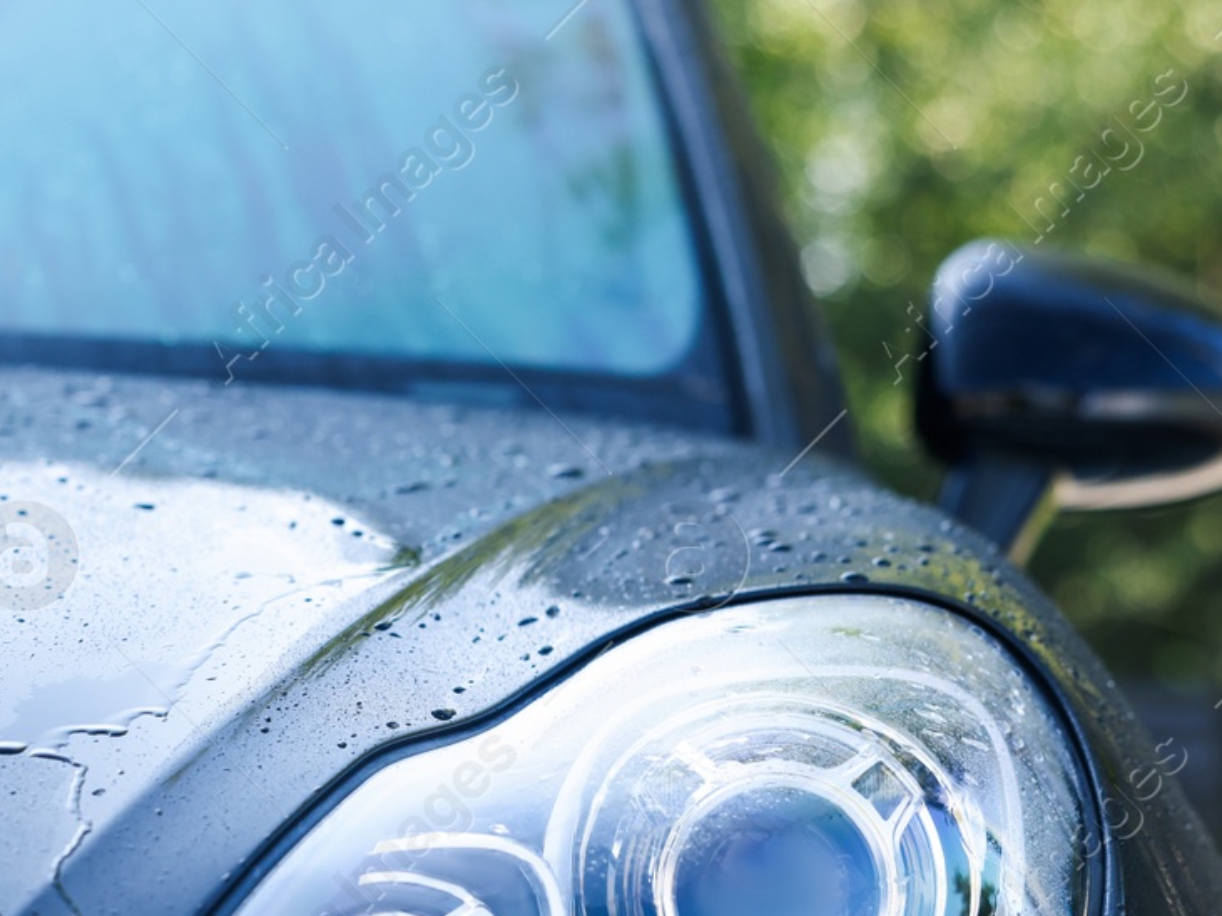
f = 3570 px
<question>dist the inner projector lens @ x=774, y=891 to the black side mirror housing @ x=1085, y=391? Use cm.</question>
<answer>Approximately 76.5 cm</answer>
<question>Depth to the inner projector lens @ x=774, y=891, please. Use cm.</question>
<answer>Approximately 122.4 cm</answer>
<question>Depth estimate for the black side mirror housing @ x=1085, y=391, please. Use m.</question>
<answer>Approximately 1.898 m</answer>
